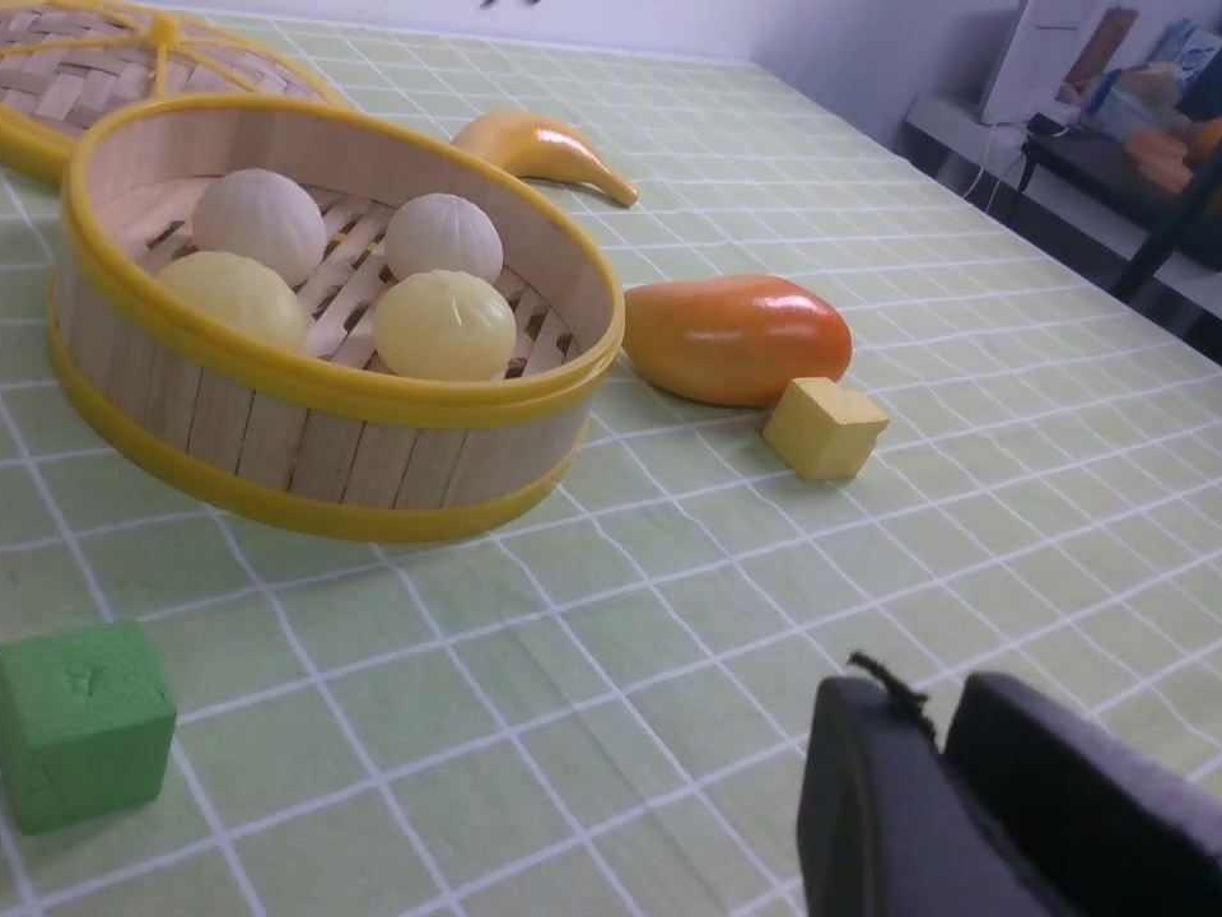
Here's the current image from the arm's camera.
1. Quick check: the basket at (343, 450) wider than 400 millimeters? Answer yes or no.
no
